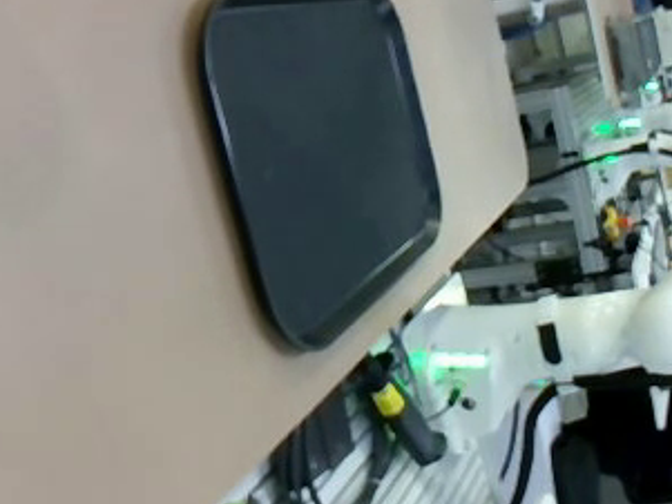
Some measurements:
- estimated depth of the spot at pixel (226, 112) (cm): 54.0
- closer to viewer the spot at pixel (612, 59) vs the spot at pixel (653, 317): spot at pixel (653, 317)
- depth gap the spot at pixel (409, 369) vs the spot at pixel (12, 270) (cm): 63.9
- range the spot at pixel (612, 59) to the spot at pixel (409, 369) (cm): 159.9
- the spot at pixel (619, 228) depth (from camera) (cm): 245.4
